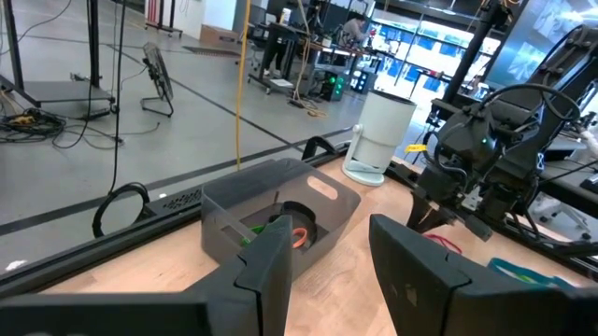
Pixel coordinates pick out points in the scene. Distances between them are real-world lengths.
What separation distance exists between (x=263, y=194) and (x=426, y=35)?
5.109m

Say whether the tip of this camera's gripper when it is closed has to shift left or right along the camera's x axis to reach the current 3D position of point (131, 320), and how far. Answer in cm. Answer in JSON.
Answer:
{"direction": "left", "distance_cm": 3.0}

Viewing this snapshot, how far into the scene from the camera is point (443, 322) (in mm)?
61

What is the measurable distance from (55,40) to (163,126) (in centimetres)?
252.9

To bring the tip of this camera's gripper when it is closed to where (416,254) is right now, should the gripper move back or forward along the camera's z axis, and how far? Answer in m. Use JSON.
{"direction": "back", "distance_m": 0.037}

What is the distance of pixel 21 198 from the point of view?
4.787ft

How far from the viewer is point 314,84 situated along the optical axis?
514.7 centimetres

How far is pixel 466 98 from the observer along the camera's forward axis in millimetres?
1204

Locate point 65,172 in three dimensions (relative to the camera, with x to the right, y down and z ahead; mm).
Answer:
(-1350, 6, 1715)

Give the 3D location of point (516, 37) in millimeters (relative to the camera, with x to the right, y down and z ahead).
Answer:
(747, -464, 1041)

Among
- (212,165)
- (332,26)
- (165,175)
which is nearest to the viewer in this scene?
(165,175)

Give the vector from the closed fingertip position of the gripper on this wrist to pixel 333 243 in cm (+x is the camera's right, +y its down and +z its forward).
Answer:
(3.4, 8.2, 31.5)

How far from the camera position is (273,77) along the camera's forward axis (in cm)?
503.7

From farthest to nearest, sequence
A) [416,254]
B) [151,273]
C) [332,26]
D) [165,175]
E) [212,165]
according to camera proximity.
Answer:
[332,26]
[212,165]
[165,175]
[151,273]
[416,254]

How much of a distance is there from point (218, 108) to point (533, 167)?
10.424 ft

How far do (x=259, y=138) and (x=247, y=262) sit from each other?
295.3 centimetres

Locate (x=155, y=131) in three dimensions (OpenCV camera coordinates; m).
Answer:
(-1.210, -0.332, 2.499)

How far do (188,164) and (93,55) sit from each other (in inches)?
51.38

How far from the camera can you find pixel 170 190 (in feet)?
6.094

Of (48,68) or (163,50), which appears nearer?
(48,68)

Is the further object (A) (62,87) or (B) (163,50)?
(B) (163,50)

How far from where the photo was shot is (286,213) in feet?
1.589

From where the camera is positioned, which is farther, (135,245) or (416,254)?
(135,245)

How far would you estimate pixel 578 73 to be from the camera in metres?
0.483

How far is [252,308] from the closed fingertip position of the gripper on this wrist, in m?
0.059

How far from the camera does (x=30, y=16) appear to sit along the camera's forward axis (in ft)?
12.832

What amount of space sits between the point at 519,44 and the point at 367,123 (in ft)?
2.772
